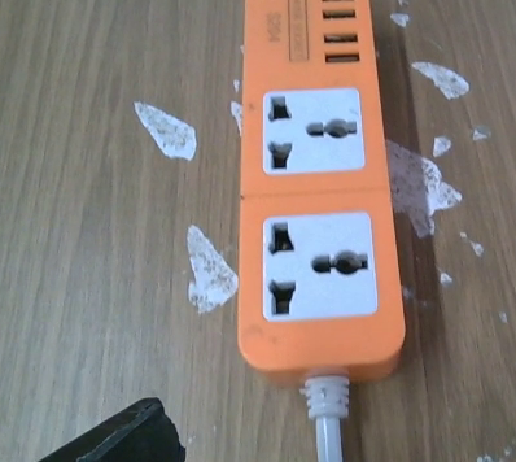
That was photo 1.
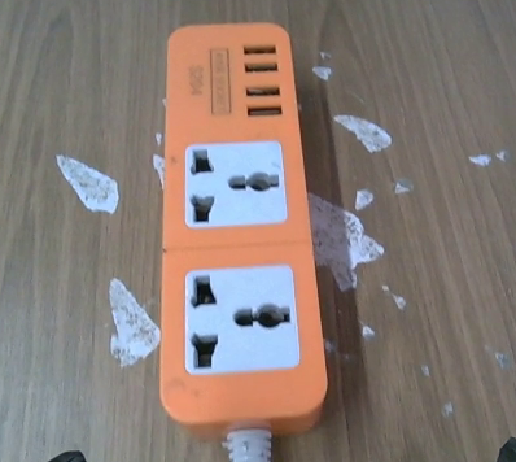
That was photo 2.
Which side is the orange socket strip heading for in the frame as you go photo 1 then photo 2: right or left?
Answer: left
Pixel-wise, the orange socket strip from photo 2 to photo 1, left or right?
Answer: right
